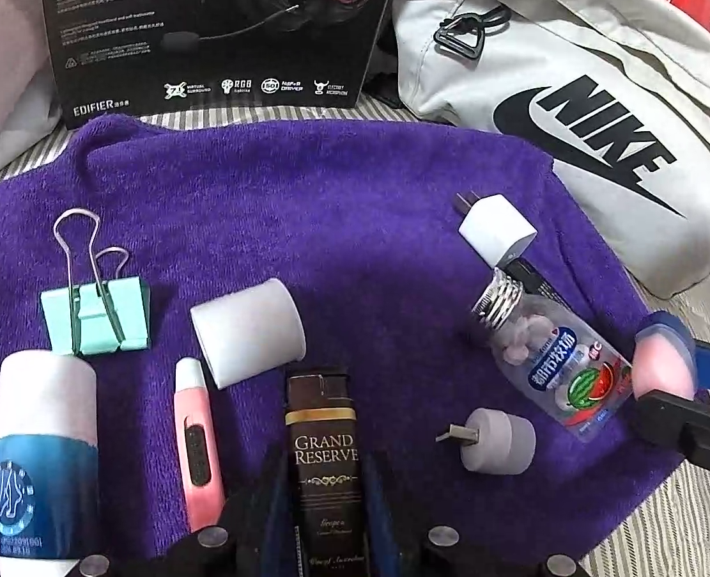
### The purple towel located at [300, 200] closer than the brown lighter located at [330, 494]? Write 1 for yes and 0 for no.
0

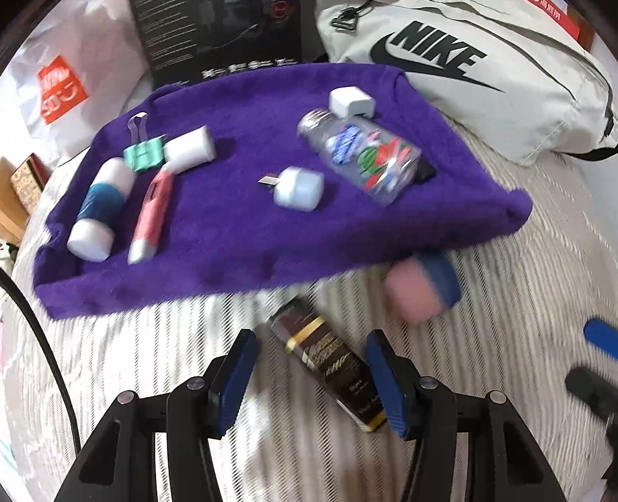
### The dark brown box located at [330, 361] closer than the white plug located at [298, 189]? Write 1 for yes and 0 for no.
1

